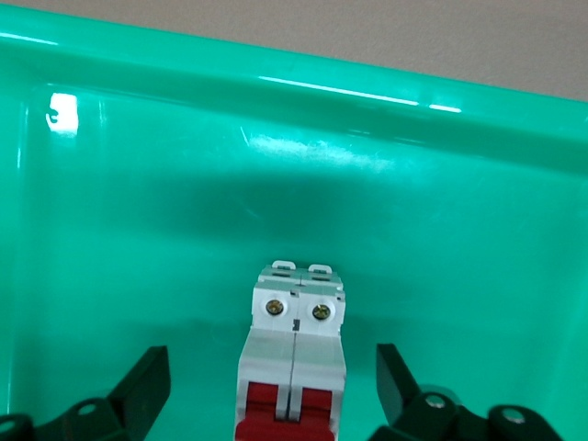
Operator: Aligning with the green tray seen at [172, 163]. Lateral correction? Vertical correction?
Robot: 5.0cm to the left; 8.7cm up
Operator: Tell me the along-axis distance from the gripper's tips to the green tray.
Robot: 2.1cm
Operator: By how much, and which way, is the breaker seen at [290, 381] off to the side of the gripper?
Robot: 0.9cm to the right
